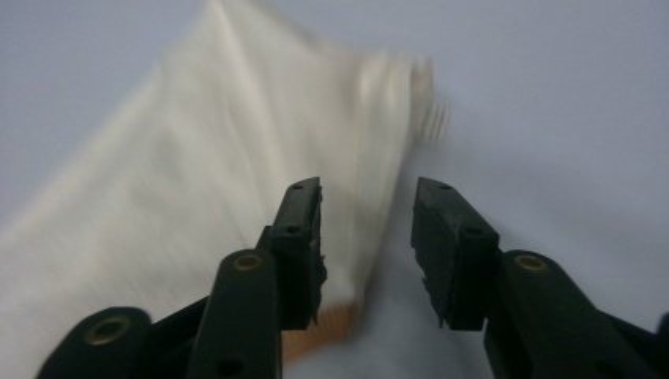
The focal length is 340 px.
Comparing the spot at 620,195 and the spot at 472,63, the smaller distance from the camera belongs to the spot at 620,195.
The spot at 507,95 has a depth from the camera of 6 inches.
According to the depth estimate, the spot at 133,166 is 6 inches from the camera.
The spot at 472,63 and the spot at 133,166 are 6 inches apart.
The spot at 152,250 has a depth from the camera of 5 inches.
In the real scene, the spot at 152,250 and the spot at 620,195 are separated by 7 inches, point to point.
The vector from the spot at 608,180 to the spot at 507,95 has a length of 2 inches.
